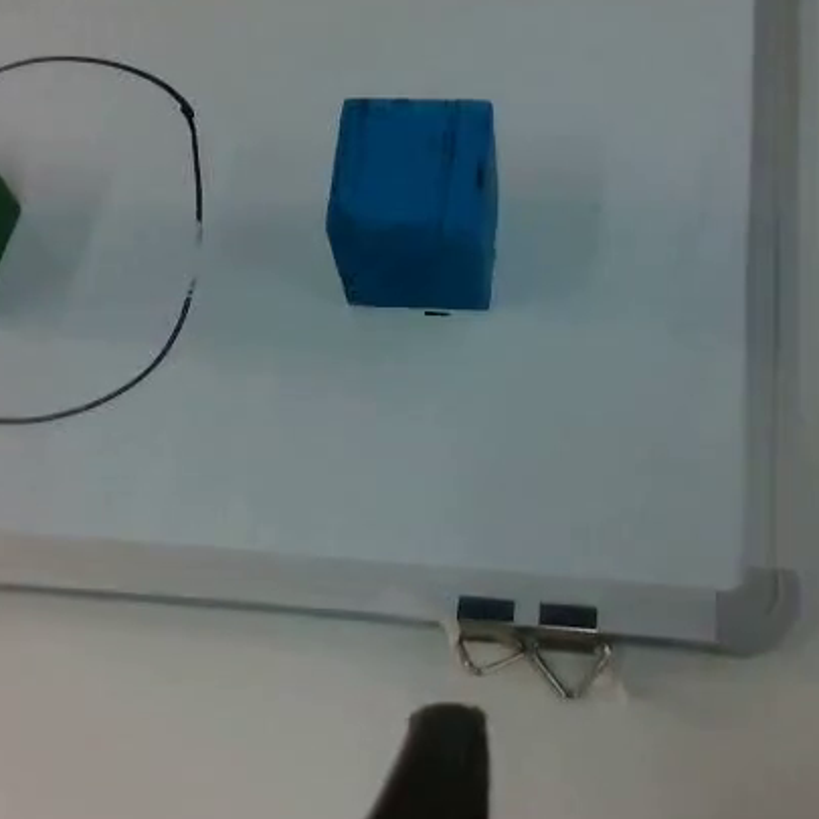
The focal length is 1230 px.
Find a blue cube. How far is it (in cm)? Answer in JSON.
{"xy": [415, 178], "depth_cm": 38.2}
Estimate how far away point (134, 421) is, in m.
0.41
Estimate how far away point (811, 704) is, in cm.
36.0
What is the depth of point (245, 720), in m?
0.37
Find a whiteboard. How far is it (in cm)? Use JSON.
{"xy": [326, 456], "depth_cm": 40.2}
